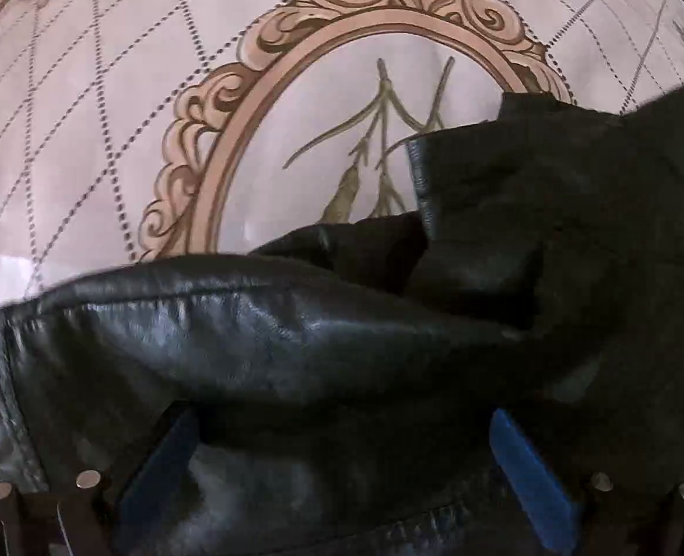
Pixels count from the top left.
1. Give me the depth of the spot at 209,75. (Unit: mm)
About 163 millimetres.
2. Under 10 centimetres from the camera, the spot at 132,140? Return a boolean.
False
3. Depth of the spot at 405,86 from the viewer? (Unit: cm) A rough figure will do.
Around 19 centimetres.
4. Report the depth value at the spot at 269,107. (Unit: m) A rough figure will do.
The camera is 0.17 metres from the spot at 269,107.
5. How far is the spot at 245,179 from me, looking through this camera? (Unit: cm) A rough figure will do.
Its depth is about 17 centimetres.
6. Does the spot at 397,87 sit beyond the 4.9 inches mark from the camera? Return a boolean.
True
